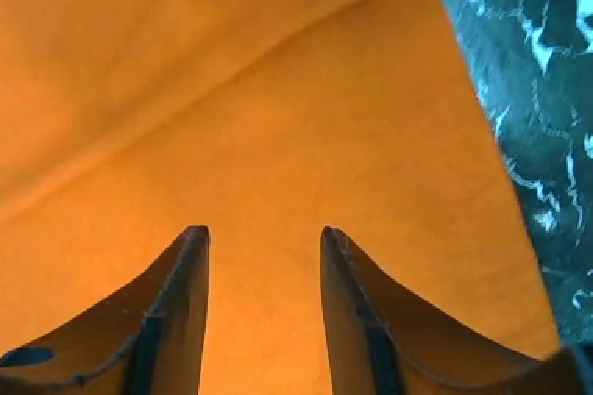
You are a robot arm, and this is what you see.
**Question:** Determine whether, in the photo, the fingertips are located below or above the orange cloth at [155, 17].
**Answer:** below

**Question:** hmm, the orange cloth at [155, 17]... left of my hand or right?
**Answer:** left

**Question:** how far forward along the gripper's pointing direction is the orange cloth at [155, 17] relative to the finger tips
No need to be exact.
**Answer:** 7 cm

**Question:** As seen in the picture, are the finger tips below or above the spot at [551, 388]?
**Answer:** above

